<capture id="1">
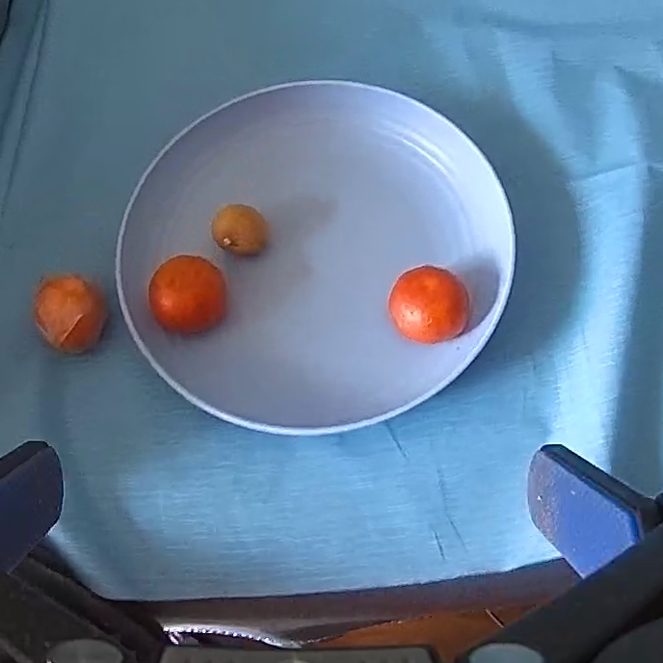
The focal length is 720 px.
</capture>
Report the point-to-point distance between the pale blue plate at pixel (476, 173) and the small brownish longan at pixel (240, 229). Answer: 4.9 in.
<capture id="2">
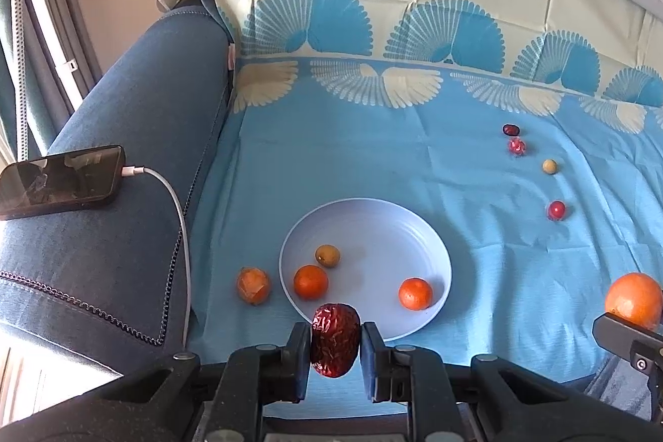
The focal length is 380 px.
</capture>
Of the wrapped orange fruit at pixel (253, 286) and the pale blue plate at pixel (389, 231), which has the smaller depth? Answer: The wrapped orange fruit.
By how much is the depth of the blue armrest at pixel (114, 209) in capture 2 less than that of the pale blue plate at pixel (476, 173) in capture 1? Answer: 2.0 in.
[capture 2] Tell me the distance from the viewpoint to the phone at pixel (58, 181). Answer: 11.4 in.
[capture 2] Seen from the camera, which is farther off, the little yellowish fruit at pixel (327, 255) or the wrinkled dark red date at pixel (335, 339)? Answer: The little yellowish fruit.
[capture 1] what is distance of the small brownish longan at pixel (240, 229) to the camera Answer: 14.2 in.
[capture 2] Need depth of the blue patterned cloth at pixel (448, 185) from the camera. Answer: 21.2 in.
